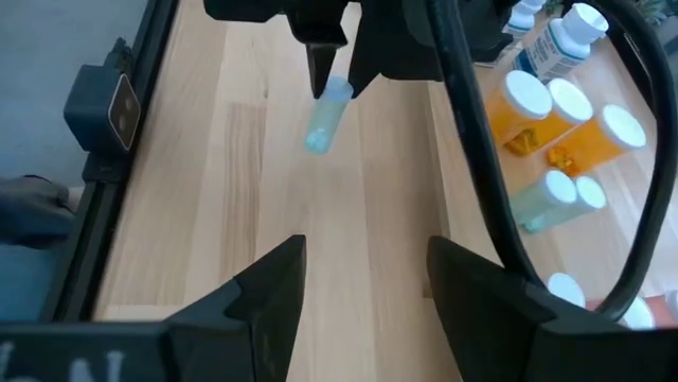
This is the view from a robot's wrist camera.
> If a wipe transition reveals the image starting from the right edge, is the gripper revealed before or after the white cap at column 523, row 89?
(1) before
(2) after
2
> If the hand sits mid-frame, which side of it, right or left, has less room to spare because of the bottle at column 558, row 51?
(1) right
(2) left
1
> After the wrist spins the camera 180 degrees about its viewing axis, where does the white cap at column 523, row 89 appear, right or left?
(1) right
(2) left
2
